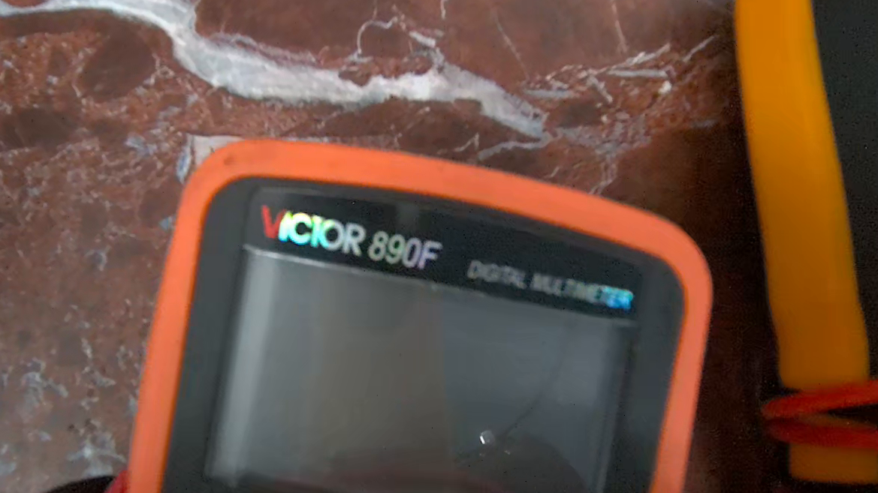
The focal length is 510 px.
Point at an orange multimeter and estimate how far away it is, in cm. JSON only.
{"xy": [439, 479], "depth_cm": 6.8}
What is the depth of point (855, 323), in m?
0.077
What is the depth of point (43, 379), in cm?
11.2
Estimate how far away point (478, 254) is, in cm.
6.6
